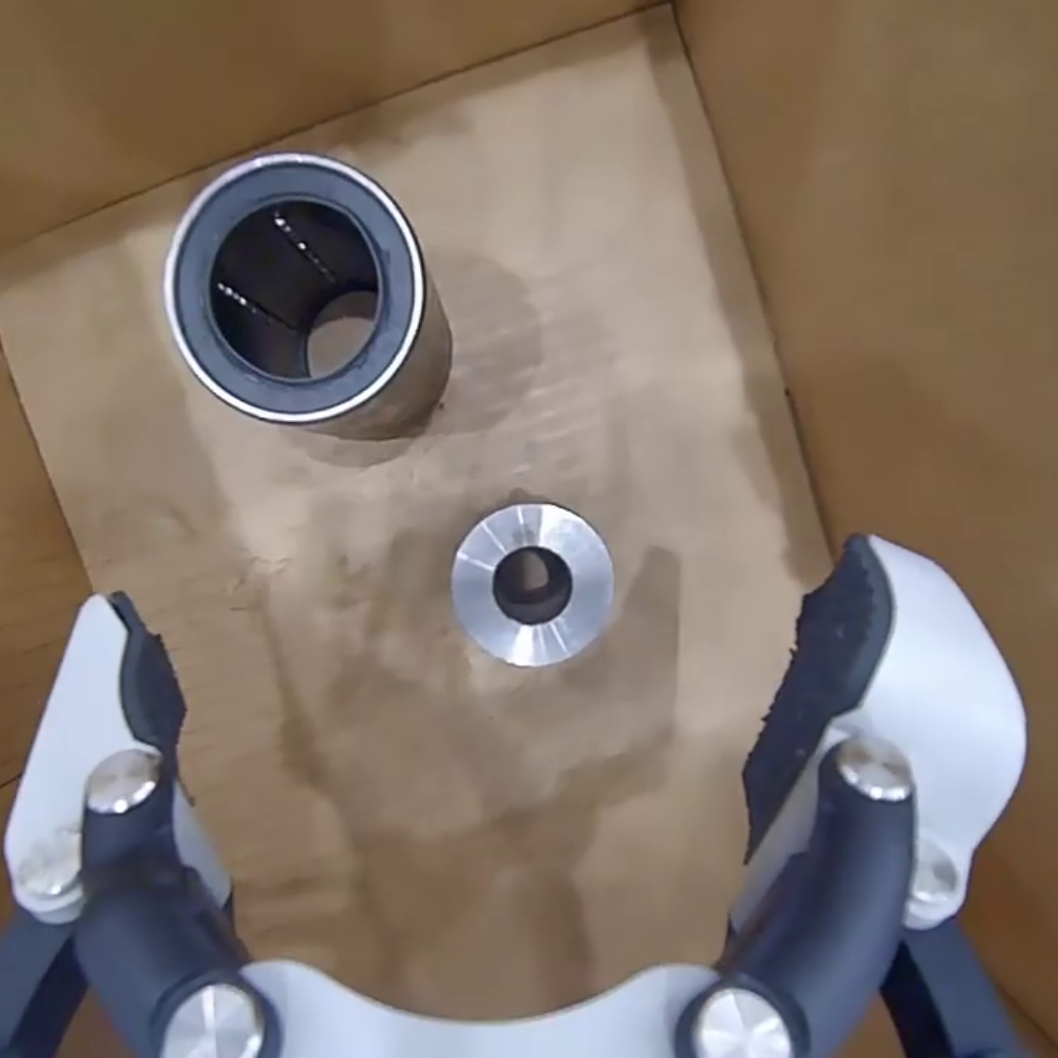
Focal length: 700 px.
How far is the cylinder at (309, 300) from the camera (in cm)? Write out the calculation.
Real span ≈ 5.2 cm
Edge pixels: (289, 428), (333, 160)
Apparent span = √((333 - 289)² + (428 - 160)²) = 272 px
Depth = focal length · real span / apparent span = 700 · 5.2 / 272 = 13.4 cm
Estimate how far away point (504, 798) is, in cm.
21.6
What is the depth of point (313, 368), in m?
0.203
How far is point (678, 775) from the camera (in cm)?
21.4
